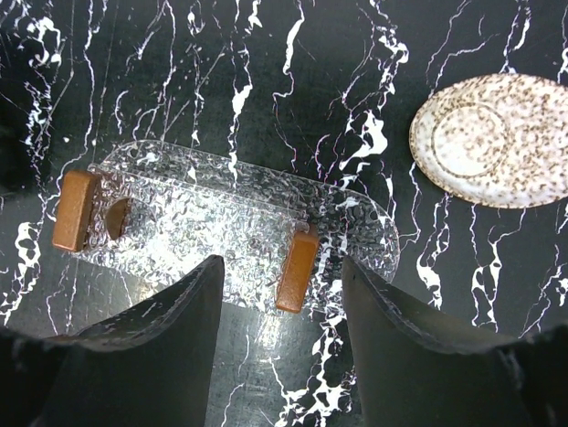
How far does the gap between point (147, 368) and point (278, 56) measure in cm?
30.9

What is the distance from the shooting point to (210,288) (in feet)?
0.390

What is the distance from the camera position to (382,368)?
0.283ft

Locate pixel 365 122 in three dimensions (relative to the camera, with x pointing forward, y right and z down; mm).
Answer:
(325, 74, -82)

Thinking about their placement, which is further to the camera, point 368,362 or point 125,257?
point 125,257

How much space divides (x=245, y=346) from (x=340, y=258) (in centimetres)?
12.9

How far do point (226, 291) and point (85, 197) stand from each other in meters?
0.124

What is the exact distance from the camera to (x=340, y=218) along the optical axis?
0.333 m

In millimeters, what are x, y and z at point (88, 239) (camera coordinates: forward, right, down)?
(272, -149, 20)

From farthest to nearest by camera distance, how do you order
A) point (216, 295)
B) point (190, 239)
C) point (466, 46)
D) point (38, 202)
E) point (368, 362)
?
point (38, 202)
point (466, 46)
point (190, 239)
point (216, 295)
point (368, 362)

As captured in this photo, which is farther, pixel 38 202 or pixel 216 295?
pixel 38 202

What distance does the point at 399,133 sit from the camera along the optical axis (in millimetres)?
325

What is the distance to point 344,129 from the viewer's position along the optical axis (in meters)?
0.326

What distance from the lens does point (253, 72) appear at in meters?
0.325

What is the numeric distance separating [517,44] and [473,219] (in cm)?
15.9

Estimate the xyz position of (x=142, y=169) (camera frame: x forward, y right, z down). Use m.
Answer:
(0.337, -0.133, -0.041)

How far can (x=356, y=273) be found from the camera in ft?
0.389

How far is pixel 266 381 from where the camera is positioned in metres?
0.354

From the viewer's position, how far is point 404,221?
13.06 inches

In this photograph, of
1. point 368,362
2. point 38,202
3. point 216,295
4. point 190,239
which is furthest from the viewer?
point 38,202

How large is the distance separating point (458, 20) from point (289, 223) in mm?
237

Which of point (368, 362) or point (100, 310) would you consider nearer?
point (368, 362)

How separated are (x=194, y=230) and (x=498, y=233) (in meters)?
0.274
